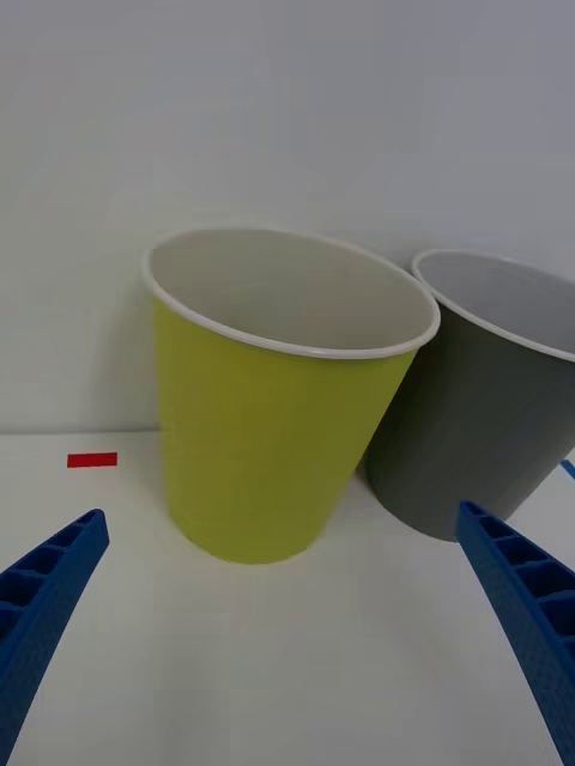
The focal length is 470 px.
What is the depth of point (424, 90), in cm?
36.2
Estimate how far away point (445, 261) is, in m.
0.447
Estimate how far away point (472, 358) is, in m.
0.346
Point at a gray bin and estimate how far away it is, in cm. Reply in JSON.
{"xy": [496, 397], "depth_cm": 35.1}
